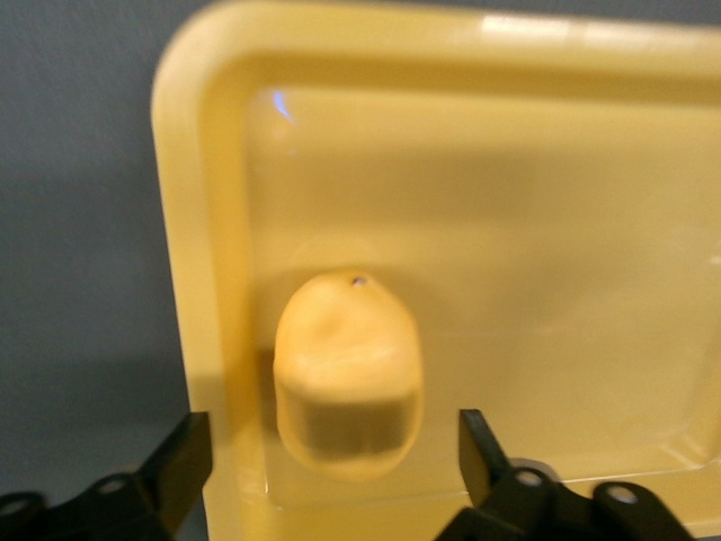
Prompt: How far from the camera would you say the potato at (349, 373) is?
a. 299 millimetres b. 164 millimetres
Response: b.

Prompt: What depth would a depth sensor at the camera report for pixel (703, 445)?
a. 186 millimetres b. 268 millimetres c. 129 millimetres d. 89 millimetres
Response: b.

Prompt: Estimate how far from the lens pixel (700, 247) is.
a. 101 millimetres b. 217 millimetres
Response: b.

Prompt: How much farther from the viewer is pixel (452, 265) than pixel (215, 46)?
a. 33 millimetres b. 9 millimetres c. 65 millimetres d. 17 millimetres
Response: c.

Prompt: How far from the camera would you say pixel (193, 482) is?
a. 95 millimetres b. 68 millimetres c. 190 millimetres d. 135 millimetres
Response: d.

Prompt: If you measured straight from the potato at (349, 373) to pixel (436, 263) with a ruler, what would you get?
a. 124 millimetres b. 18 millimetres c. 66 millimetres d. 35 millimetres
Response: c.

